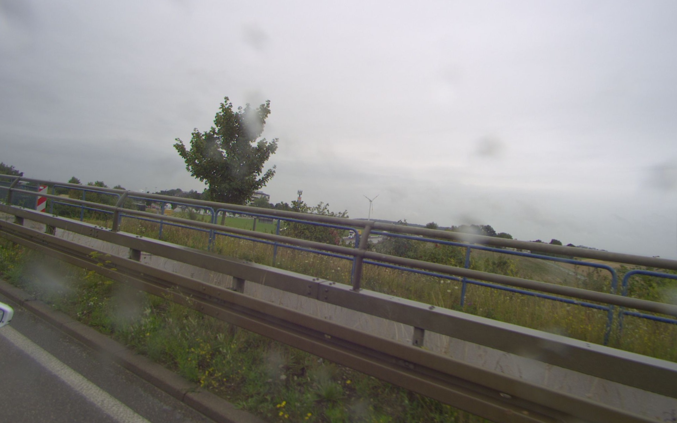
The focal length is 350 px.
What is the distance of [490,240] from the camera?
8.45 ft

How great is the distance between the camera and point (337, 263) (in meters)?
8.95

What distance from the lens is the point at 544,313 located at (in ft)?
17.5

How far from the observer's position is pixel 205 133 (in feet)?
48.7

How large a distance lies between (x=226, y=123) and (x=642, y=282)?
15.0 meters

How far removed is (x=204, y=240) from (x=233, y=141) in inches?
252

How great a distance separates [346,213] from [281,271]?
16.5 ft

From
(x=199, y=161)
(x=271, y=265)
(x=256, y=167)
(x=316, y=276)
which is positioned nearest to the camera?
(x=316, y=276)

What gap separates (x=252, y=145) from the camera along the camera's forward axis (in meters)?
16.6

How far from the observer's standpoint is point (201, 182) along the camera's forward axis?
581 inches

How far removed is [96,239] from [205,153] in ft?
37.7

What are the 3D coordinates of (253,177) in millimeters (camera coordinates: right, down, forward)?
(-3739, -1784, 14978)

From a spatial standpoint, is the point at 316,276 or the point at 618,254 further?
the point at 316,276

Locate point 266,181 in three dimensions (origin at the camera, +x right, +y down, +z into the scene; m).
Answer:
(-3.30, -1.71, 15.62)

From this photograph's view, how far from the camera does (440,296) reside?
22.0ft

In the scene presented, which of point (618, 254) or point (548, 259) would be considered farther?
point (548, 259)

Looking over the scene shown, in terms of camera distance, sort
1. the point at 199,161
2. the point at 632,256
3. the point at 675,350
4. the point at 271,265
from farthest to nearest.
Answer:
the point at 199,161 > the point at 271,265 > the point at 675,350 > the point at 632,256

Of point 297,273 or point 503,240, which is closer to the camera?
point 503,240

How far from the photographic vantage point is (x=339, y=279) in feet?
23.1

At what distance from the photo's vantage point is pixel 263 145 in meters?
16.9

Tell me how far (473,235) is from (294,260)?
6200mm

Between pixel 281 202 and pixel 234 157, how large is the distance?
4461 mm

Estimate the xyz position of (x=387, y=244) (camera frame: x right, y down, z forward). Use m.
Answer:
(1.43, 0.67, 10.40)
